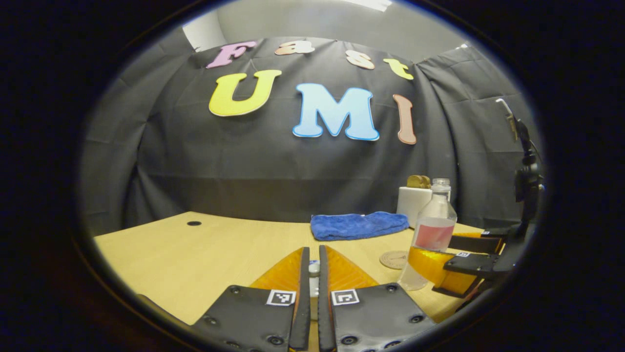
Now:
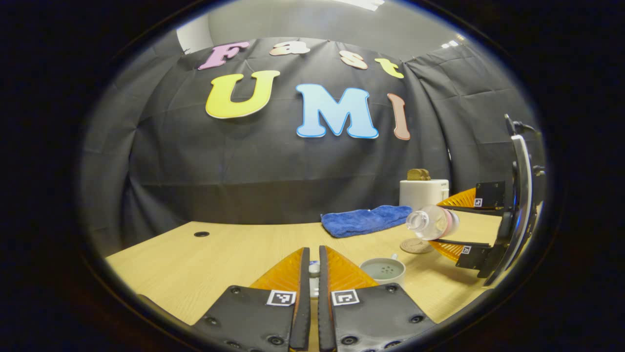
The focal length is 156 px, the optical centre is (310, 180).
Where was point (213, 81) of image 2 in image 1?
[218, 80]
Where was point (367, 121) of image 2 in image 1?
[368, 122]
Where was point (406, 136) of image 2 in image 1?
[411, 140]
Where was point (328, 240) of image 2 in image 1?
[311, 242]
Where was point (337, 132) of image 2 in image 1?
[334, 132]
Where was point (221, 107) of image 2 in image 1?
[223, 105]
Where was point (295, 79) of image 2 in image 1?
[297, 78]
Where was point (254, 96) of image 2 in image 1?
[254, 95]
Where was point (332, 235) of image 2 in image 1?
[314, 238]
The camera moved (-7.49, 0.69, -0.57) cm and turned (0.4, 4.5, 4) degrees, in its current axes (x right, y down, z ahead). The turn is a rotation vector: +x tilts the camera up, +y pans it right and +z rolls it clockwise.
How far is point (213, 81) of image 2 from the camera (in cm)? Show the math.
In image 1: (218, 80)
Lens distortion: too large to triangulate
Depth by eye ≈ 51.1 cm
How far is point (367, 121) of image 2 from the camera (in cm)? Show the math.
In image 1: (368, 122)
Lens distortion: too large to triangulate
Depth by eye ≈ 65.5 cm
